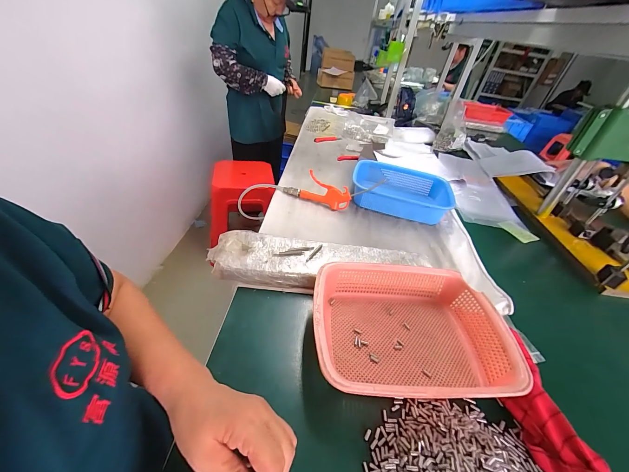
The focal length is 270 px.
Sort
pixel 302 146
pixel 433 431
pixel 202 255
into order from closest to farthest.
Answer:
pixel 433 431
pixel 302 146
pixel 202 255

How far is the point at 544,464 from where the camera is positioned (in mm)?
336

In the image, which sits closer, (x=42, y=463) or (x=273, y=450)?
(x=42, y=463)

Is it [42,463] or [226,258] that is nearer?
[42,463]

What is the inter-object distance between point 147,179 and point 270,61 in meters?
0.925

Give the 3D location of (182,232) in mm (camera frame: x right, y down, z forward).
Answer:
(-794, -24, 1593)

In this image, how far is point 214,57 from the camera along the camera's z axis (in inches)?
43.39

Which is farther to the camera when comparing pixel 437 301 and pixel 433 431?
pixel 437 301

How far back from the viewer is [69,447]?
17.8cm

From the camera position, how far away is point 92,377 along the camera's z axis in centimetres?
20.7

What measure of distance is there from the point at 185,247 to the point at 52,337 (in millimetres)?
1615

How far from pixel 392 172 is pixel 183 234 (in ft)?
4.248

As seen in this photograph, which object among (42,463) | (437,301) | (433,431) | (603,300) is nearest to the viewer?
(42,463)

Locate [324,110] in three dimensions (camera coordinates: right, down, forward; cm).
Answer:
(5.9, -70.3, 148.9)

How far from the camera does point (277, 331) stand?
43.4 centimetres

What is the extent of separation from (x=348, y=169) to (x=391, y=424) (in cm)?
77.6

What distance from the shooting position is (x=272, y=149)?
4.988 ft

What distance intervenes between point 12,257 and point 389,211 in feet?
2.314

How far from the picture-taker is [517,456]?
34.2 centimetres

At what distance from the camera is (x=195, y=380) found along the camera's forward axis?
27.1 cm

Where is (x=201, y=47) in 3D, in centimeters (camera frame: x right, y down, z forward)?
(-52.7, -88.4, 124.1)

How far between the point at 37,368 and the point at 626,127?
1092 mm

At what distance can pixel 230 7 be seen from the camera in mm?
1069
